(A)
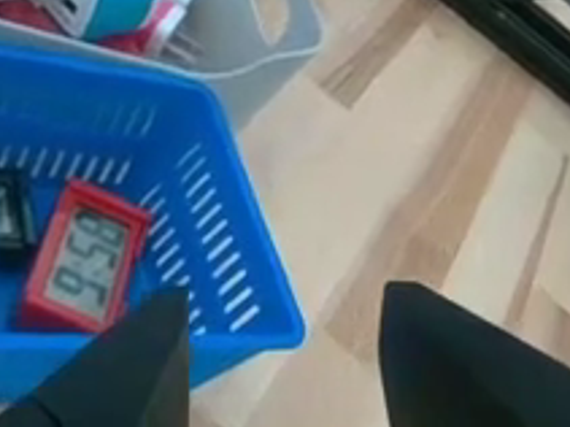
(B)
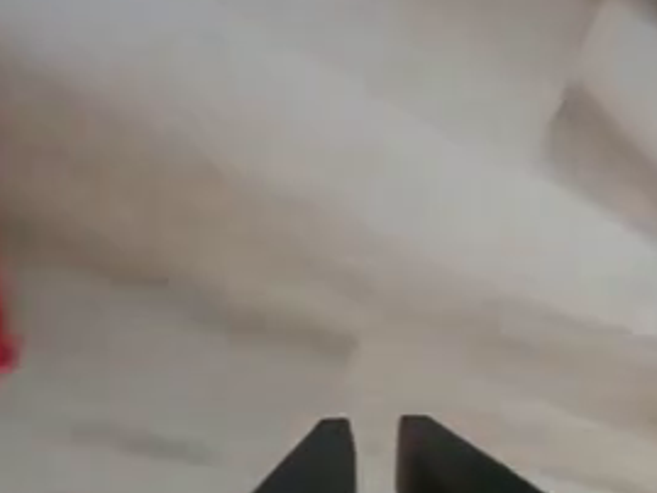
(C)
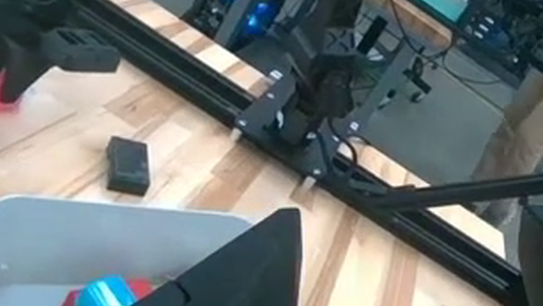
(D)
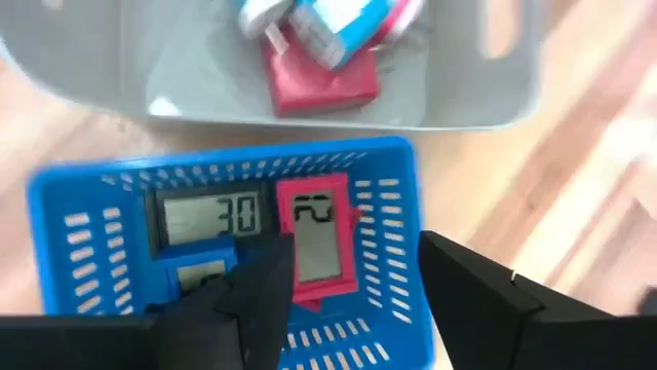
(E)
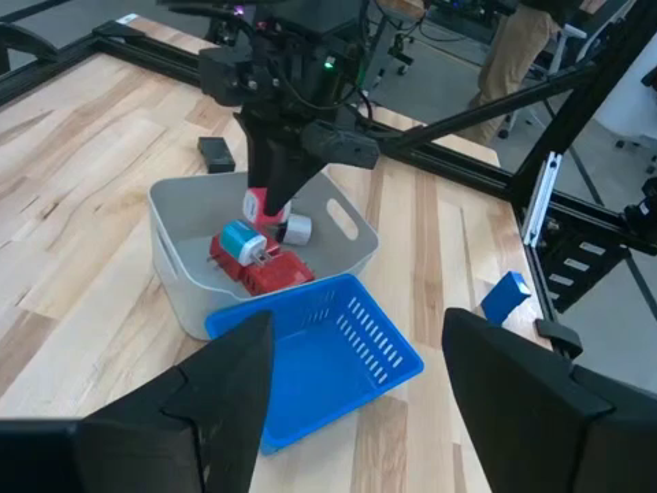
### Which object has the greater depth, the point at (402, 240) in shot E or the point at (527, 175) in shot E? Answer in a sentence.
It's the point at (527, 175) in shot E.

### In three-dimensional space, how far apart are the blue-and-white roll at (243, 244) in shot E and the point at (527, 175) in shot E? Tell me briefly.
About 0.532 m apart.

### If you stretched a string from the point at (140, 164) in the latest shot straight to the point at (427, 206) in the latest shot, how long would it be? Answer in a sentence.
I get 0.406 m.

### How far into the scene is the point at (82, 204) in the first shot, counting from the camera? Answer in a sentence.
The depth is 0.316 m.

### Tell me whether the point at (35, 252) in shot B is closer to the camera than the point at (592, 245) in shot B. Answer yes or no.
yes

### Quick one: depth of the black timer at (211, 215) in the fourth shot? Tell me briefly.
About 0.166 m.

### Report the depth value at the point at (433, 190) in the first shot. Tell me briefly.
0.488 m.

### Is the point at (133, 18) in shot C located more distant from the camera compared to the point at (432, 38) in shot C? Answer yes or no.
no

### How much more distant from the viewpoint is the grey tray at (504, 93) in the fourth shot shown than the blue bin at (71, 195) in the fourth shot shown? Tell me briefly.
Around 0.025 m, I think.

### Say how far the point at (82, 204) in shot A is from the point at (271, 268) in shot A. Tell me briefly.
Just about 0.077 m.

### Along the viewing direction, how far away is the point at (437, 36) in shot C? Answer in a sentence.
I'd estimate 1.831 m.

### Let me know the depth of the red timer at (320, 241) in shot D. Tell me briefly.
About 0.166 m from the camera.

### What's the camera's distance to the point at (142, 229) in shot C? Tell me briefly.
Estimated at 0.440 m.

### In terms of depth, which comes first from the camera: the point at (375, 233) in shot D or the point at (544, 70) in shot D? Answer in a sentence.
It looks like the point at (375, 233) in shot D is nearer.

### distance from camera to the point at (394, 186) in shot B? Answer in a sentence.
That's 0.158 m.

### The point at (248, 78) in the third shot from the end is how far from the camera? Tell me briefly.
0.861 m from the camera.

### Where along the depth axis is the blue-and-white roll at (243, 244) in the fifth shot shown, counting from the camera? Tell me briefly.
Close to 0.413 m.

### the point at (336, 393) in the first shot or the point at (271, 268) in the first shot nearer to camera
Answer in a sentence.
The point at (271, 268) in the first shot is closer.

